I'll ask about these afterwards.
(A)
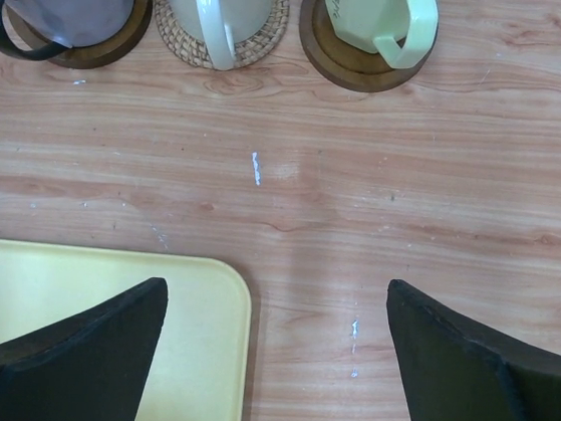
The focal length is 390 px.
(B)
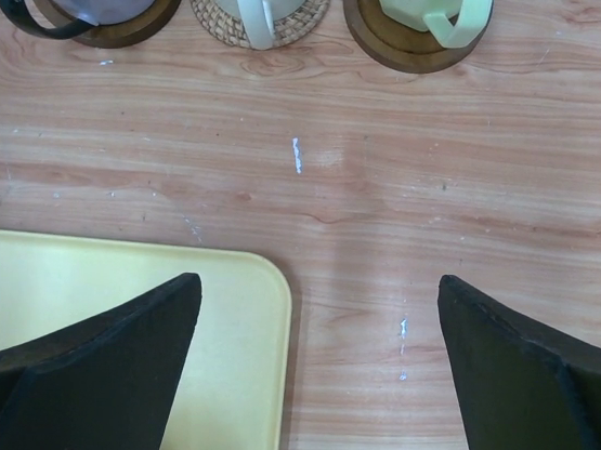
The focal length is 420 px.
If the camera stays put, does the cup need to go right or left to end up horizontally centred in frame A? left
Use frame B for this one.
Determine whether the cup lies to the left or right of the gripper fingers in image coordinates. right
